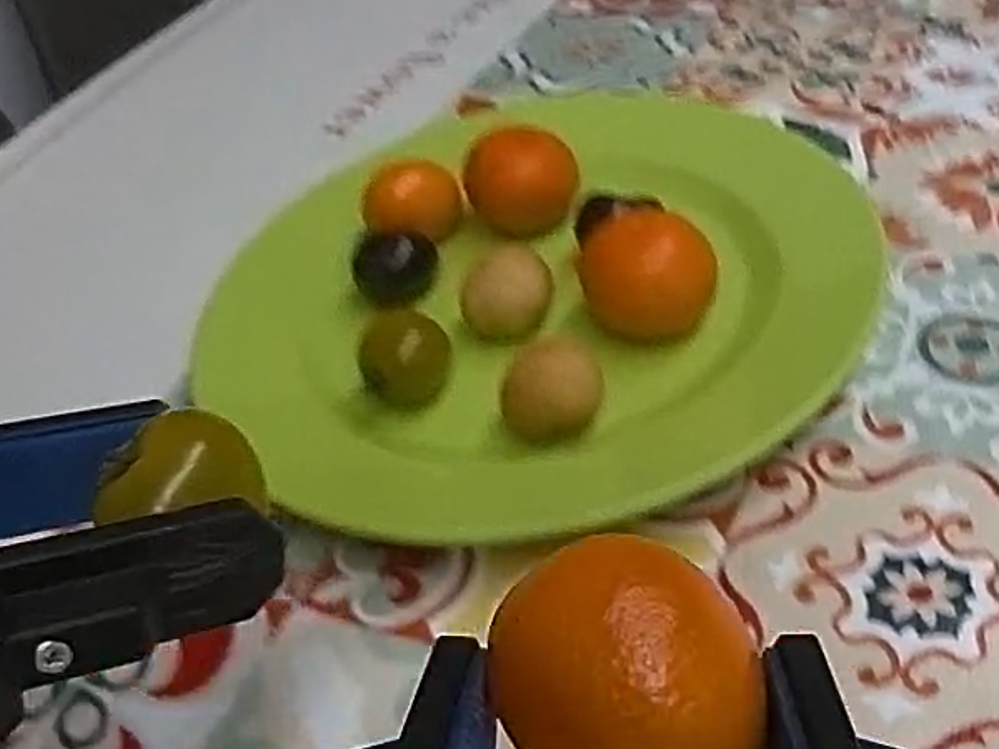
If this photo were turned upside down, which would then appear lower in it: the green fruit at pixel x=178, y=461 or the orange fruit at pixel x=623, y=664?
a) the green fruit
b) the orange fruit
a)
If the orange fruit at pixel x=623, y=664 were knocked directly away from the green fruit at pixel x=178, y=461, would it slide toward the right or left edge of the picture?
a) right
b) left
a)
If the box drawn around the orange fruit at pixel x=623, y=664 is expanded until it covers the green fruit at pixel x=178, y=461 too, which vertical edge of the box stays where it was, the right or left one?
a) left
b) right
b)
